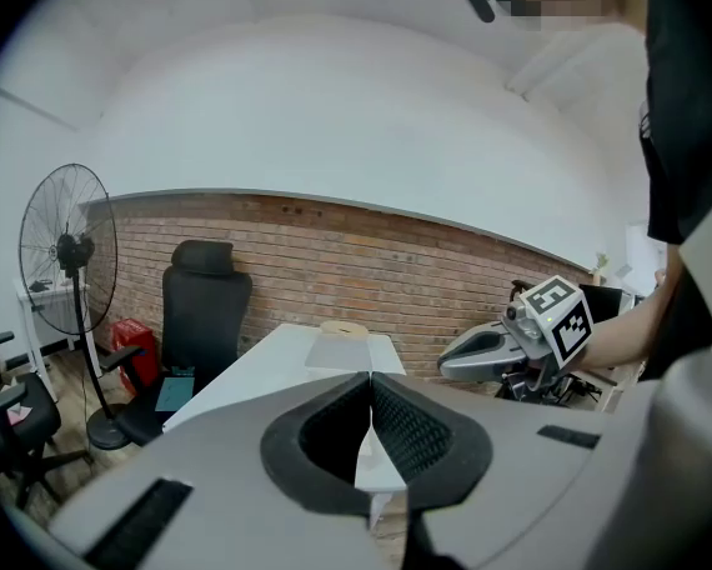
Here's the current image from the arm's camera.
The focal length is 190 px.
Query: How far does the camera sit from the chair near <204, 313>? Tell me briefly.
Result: The chair near <204, 313> sits 81.9 cm from the camera.
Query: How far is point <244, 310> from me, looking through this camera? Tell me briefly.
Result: By my estimate, point <244, 310> is 88.8 cm from the camera.
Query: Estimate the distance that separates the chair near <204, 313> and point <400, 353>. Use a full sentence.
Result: The 3D distance between the chair near <204, 313> and point <400, 353> comes to 110.5 cm.
